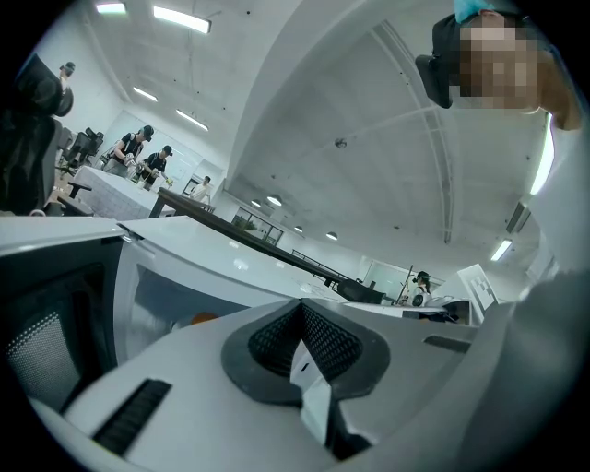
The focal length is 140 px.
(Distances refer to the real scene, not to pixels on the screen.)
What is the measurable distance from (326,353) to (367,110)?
2.420m

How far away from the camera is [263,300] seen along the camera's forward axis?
0.160 m

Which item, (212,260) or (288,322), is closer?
(288,322)

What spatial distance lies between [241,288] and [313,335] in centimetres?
9.6

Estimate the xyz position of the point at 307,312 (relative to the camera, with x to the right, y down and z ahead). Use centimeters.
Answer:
(0.8, 6.0, 9.6)

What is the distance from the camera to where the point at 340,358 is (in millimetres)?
63

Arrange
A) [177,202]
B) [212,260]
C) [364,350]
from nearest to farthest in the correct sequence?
[364,350]
[212,260]
[177,202]

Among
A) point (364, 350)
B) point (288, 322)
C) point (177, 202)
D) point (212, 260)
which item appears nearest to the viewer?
point (364, 350)

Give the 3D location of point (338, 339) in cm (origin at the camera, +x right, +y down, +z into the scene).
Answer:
(2.4, 6.2, 6.6)

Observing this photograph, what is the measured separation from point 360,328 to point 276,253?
0.883 m

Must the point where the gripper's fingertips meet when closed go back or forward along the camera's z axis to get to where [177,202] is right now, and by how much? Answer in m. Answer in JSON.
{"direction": "forward", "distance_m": 0.507}

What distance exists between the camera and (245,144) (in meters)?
1.992

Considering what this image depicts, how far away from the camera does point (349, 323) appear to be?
0.068 meters

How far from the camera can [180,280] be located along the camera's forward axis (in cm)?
11.4

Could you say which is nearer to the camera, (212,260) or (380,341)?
(380,341)

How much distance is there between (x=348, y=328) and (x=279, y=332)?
0.045 meters

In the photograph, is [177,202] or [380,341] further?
[177,202]

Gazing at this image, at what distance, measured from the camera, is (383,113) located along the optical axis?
4.452ft

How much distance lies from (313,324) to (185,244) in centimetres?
16.6

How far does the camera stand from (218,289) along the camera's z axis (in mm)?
133

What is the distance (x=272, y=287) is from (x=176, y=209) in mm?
807

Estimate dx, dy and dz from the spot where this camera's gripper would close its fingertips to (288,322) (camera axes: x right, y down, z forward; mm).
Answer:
(-14, 11, -21)

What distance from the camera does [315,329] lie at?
0.282ft

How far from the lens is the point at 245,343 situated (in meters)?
0.053

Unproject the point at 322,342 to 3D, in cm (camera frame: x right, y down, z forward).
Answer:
(1.7, 7.5, 7.9)

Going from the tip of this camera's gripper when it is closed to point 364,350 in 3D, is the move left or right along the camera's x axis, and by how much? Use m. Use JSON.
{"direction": "right", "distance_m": 0.022}

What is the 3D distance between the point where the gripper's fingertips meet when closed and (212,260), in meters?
0.120
